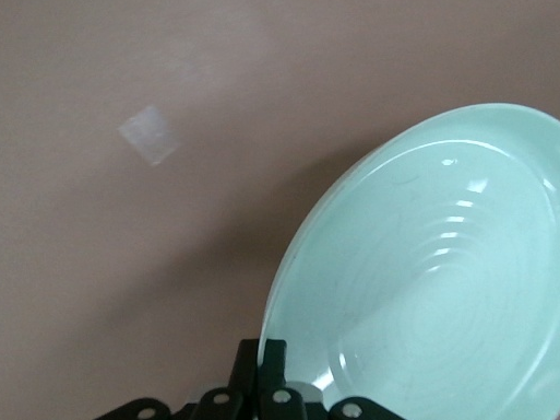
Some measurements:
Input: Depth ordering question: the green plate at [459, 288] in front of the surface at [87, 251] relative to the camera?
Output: yep
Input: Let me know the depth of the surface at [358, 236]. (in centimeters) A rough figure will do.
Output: about 17 centimeters
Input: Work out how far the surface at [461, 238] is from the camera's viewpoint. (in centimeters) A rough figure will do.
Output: about 18 centimeters
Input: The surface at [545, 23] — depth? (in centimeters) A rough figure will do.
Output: about 26 centimeters
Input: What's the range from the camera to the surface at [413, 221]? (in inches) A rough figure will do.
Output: about 7 inches
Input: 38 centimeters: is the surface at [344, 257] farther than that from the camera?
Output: nope
